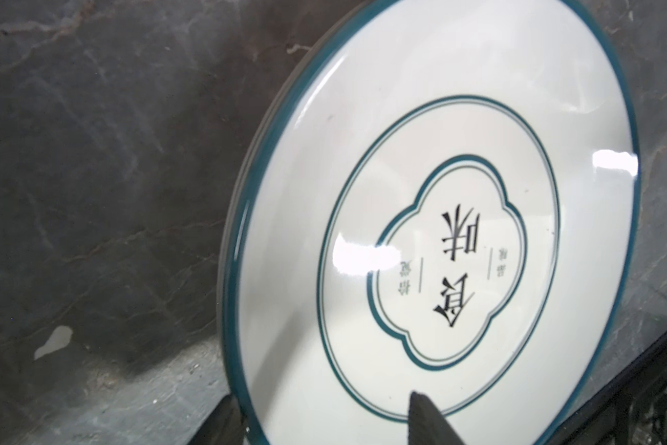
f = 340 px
> left or right to line up w/ the plate at (427, 245)?
right
> Looking down the gripper's axis, how far ahead of the tips is the plate at (427, 245)?
5.8 cm
> Find how much the plate at (427, 245) is above or below the end effector axis, per the wrist camera.
1.4 cm up
